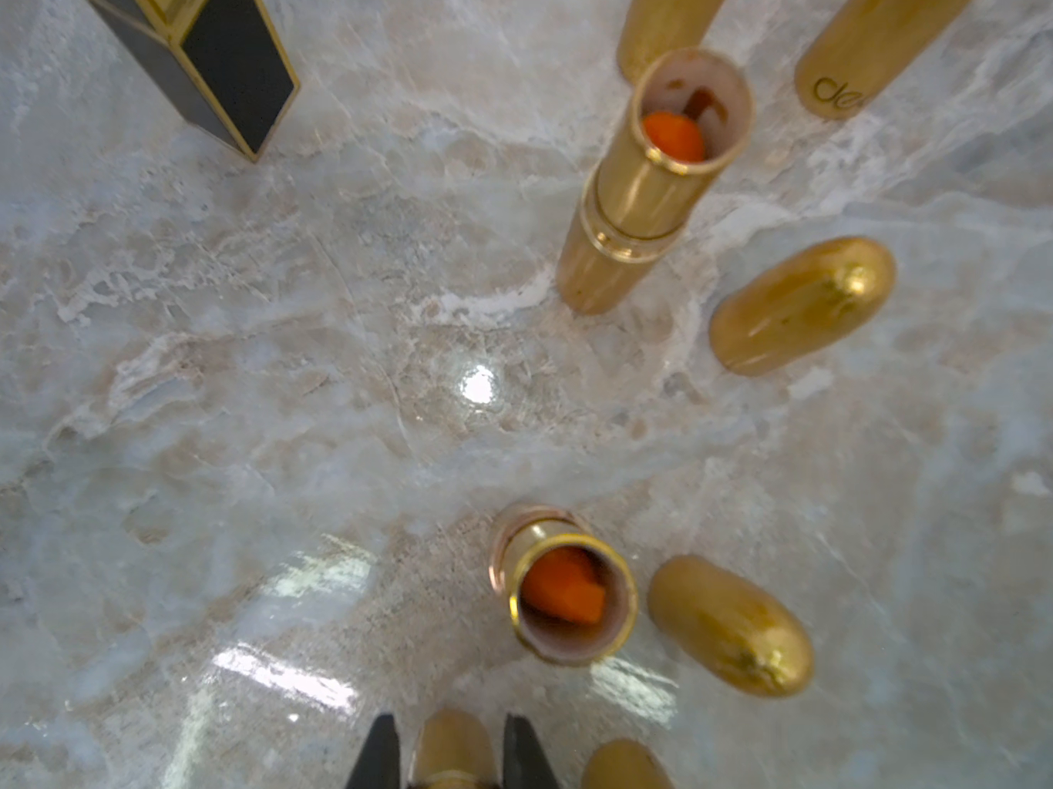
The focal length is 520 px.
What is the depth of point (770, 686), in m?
0.089
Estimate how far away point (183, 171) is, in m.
0.133
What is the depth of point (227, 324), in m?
0.131
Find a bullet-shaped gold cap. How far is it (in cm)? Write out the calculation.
Pixel: (715, 612)
Endpoints: (657, 572), (808, 682)
Apparent size = √((808 − 657)² + (682 − 572)²) = 187 px
Actual size ≈ 3.6 cm
Depth = focal length × actual size ÷ apparent size = 520 × 3.6 ÷ 187 = 10.0 cm
